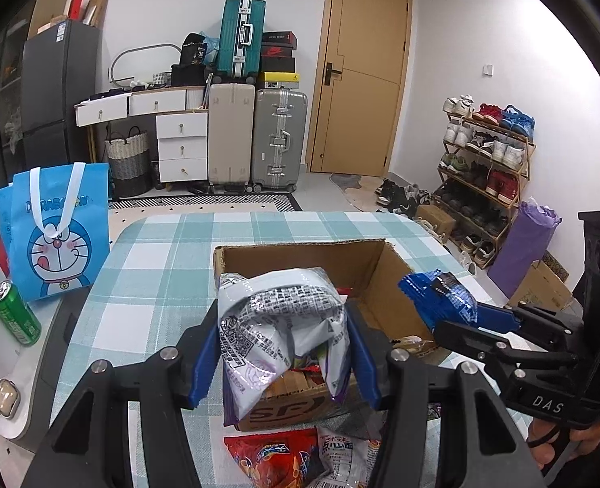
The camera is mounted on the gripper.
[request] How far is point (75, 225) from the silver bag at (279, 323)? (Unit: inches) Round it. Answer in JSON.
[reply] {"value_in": 22}
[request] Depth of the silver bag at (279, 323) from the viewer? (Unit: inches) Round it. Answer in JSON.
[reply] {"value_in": 4}
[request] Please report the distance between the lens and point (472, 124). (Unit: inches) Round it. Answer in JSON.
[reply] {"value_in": 59}
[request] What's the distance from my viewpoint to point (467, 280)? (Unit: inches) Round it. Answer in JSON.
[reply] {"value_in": 20}
